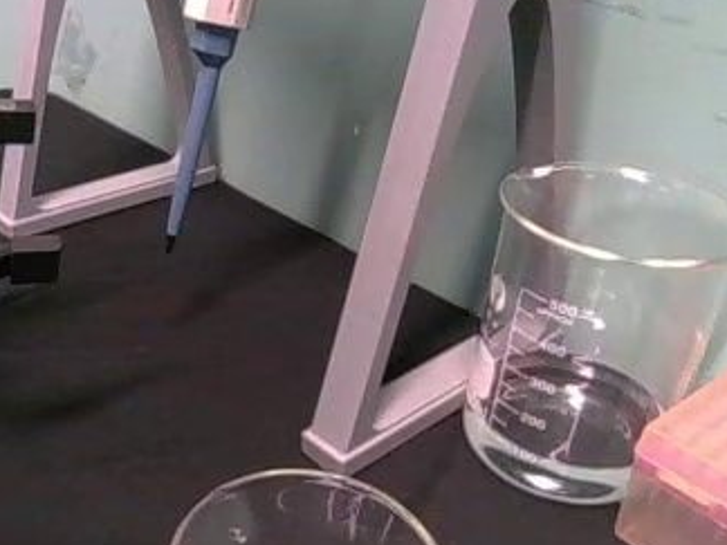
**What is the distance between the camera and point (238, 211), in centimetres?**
approx. 60.1 centimetres

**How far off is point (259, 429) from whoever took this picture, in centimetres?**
approx. 39.8 centimetres

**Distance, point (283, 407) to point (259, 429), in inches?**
approx. 0.8 inches

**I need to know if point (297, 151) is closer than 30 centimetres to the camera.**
nope

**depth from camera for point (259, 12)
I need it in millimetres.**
approx. 571 millimetres

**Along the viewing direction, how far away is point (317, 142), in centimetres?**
approx. 56.8 centimetres

